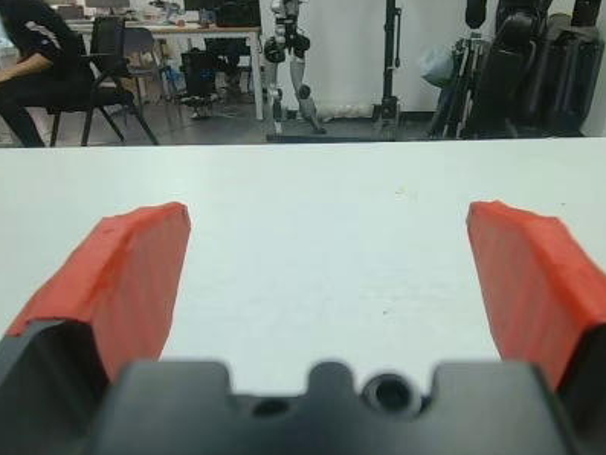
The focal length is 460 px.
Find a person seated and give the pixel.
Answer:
(28, 43)

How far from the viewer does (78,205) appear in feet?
1.653

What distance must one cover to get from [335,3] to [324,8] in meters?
0.080

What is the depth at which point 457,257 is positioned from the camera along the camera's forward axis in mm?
364

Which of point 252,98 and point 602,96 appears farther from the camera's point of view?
point 252,98

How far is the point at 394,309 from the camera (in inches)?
11.96

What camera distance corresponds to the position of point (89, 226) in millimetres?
453

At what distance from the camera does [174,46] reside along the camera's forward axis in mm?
3774

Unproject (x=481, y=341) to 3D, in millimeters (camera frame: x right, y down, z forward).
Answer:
(109, 69, 269)

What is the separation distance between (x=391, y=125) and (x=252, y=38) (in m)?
1.214

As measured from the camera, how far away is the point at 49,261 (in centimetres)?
39.0

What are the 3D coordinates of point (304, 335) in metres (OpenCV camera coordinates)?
(0.001, 0.068, 0.283)

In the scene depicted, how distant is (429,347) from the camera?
0.267 metres

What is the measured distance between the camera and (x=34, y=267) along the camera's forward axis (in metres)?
0.379

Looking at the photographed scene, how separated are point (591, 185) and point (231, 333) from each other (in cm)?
44.0

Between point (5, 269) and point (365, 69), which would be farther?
point (365, 69)

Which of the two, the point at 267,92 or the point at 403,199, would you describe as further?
the point at 267,92

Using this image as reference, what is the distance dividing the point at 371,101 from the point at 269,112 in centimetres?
80.6
